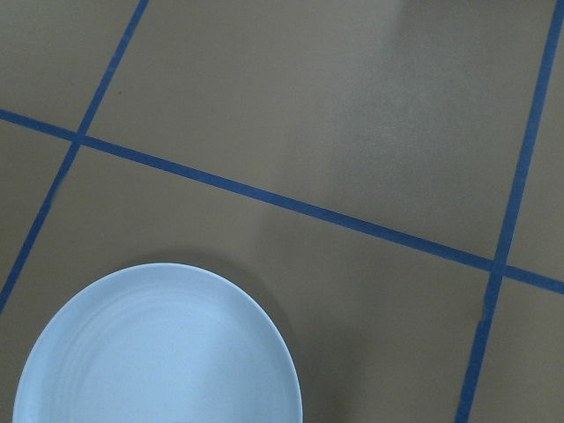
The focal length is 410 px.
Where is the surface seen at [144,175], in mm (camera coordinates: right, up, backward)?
(-130, 32, -382)

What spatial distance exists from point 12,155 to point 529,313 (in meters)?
0.49

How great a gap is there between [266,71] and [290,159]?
9.3cm

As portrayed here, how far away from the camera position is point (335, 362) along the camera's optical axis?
33.1 cm

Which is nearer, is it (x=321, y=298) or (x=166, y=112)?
(x=321, y=298)

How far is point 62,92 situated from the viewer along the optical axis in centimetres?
41.1

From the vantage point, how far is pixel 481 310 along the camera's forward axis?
1.080ft

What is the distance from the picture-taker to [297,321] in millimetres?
341

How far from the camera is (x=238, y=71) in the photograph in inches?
15.63

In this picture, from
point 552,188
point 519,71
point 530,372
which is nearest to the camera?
point 530,372

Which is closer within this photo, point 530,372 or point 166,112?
point 530,372

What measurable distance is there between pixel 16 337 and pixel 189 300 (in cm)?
16.2

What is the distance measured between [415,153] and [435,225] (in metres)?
0.07

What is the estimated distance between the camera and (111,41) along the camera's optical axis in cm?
41.8

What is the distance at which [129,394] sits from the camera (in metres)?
0.34

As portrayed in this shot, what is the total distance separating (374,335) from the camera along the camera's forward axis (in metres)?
0.33

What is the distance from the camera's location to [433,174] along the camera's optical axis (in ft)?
1.17

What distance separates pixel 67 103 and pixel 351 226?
1.001ft

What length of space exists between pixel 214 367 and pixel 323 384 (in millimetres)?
90

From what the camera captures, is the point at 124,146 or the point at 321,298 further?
the point at 124,146

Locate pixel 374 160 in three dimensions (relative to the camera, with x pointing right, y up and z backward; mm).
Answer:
(82, 44, -365)

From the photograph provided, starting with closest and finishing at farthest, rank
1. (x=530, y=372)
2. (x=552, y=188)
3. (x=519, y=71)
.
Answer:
1. (x=530, y=372)
2. (x=552, y=188)
3. (x=519, y=71)

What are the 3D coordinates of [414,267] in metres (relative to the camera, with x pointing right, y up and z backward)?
(0.110, -0.048, -0.341)
